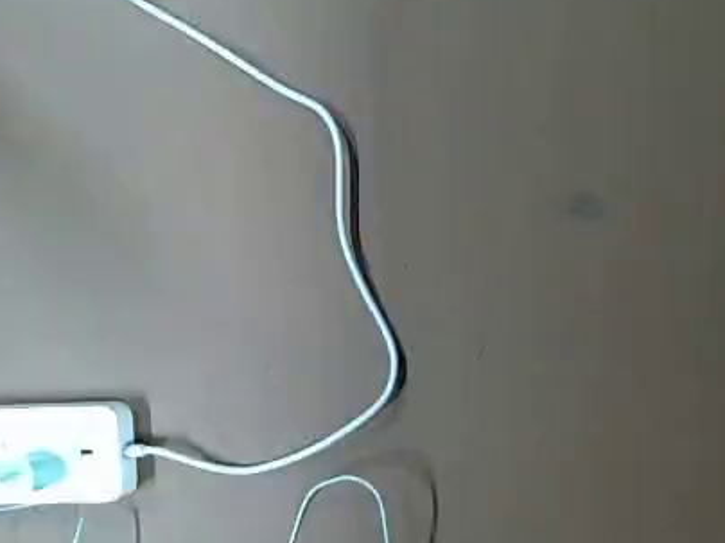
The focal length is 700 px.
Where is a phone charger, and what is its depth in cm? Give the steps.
Position in the image: (58, 452)
Endpoints: (29, 405), (31, 504)
Span in pixels = sqrt((31 - 29)**2 + (504 - 405)**2) = 99 px
True span ~ 9.0 cm
Distance from the camera = focal length * true span / span in pixels = 700 * 9.0 / 99 = 63.6 cm
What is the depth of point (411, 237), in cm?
61.1
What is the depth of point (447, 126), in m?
0.602
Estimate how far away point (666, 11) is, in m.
0.583
